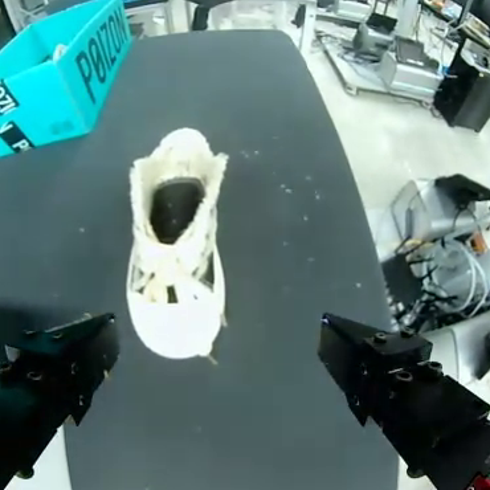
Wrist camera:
Give your best guess for how wide the shoe at (175,273) is. Answer: 0.071 m
What distance separates the shoebox at (40,94) from the camera? Answer: 0.336 m
